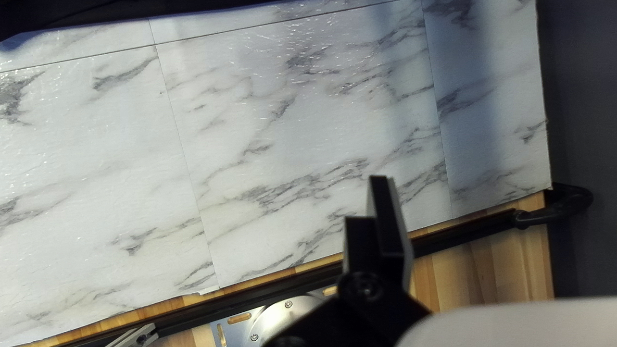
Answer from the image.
The 3D distance between pixel [55, 85] and pixel [603, 129] comes to 63 cm.
The vector from pixel [185, 239] to pixel [282, 70] has a length of 22 cm.
Relative to the camera, pixel [22, 231] sits at a depth of 52 cm.
The scene depth at pixel [49, 252] is 53 cm.
The real-world distance between pixel [466, 108] and pixel [22, 231] is approximately 52 cm.
